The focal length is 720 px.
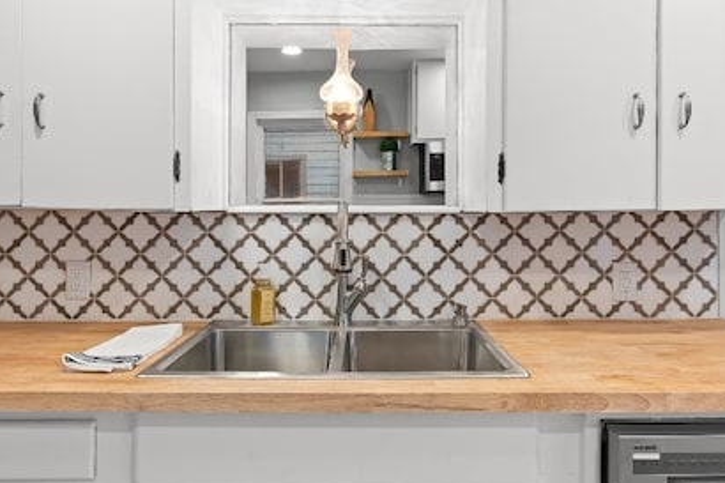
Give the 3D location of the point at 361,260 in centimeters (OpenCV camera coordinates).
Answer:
(0, 6, 209)

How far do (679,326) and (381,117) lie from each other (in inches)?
39.9

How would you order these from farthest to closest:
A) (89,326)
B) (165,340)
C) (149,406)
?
(89,326), (165,340), (149,406)

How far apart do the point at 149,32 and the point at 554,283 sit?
1.32 metres

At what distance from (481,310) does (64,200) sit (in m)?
1.19

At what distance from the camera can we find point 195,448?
1313 millimetres

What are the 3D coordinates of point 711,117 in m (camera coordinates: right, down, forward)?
(0.84, -0.30, 1.78)

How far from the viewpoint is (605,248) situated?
2.14 m

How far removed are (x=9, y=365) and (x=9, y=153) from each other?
1.79 ft

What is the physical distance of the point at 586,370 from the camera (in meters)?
1.48

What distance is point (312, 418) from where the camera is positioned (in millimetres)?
1321

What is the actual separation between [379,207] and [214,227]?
0.49 m

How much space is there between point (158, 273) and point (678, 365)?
1.39m

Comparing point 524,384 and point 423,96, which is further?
point 423,96

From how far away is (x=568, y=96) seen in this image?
1787 mm

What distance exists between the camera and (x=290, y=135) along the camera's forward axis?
2057 millimetres

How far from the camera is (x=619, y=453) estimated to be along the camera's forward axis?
1.32 meters

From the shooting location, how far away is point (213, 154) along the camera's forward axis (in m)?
1.93

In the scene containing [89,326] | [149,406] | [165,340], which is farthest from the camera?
[89,326]

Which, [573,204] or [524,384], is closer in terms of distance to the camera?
[524,384]

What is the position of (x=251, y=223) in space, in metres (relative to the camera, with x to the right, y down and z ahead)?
(-0.33, -0.05, 2.10)

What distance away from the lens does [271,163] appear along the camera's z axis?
2049mm

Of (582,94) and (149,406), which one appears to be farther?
(582,94)
